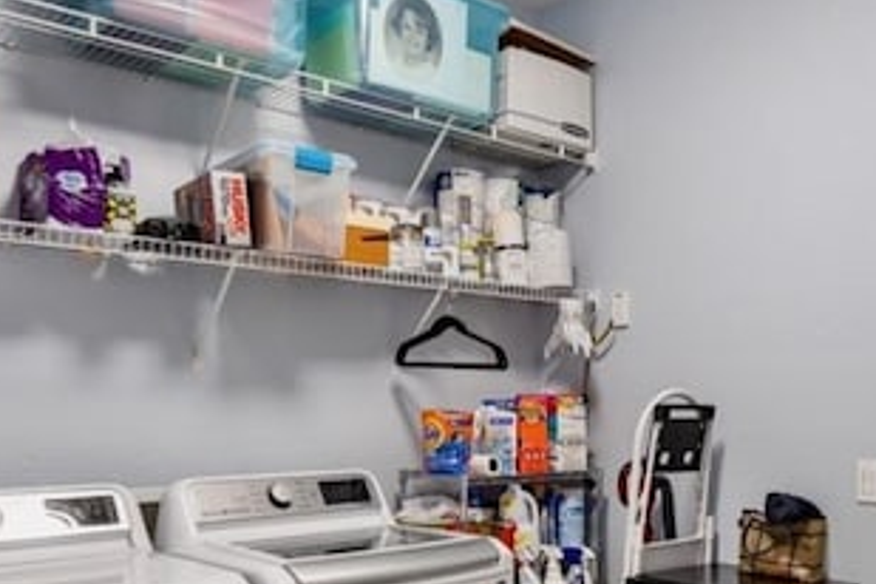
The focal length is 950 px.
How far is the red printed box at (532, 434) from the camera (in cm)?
310.5
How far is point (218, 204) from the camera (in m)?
2.36
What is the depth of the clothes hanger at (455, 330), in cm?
310.0
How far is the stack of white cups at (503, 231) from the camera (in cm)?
310.5
